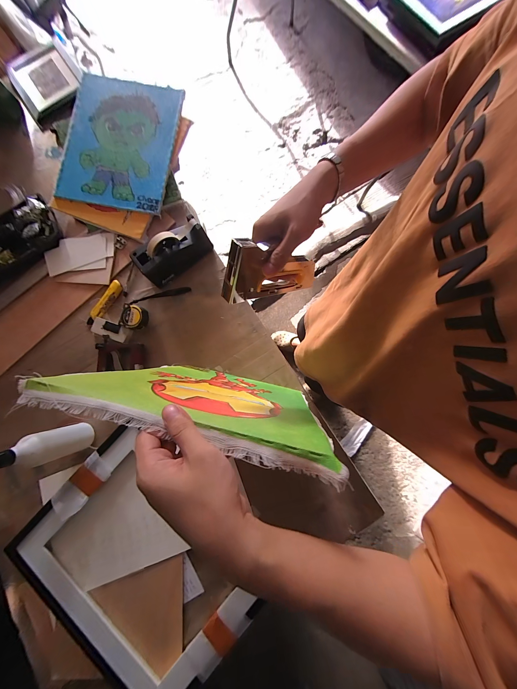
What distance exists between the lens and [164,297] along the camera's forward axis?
0.679 m

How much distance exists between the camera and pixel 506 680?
173 millimetres

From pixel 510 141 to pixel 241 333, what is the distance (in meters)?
0.564

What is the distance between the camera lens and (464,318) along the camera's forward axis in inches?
7.87

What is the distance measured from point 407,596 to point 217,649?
22.99 inches

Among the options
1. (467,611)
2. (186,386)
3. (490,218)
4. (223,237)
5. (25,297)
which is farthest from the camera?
(223,237)

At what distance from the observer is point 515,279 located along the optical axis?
0.158 m

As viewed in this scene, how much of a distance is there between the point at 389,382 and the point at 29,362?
903 mm

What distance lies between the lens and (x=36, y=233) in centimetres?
69.5

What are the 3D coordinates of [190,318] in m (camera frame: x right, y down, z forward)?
(-0.194, -0.073, 0.677)

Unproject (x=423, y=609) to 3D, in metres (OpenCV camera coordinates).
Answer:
(0.138, 0.221, 0.197)

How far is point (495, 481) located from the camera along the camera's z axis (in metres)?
0.212

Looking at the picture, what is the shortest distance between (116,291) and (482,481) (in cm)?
82.1

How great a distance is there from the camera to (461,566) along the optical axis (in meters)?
0.201

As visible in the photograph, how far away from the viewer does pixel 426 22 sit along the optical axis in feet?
2.743

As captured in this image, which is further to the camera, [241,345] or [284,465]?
[241,345]

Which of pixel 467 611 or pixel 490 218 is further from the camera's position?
pixel 467 611

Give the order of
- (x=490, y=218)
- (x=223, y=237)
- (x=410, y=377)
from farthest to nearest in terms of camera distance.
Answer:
(x=223, y=237) → (x=410, y=377) → (x=490, y=218)

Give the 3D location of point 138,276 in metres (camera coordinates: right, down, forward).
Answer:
(-0.349, -0.198, 0.689)

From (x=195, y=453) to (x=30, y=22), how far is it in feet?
8.767

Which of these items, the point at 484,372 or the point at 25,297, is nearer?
the point at 484,372

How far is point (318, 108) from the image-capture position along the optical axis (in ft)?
5.471

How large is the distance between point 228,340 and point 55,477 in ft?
1.873
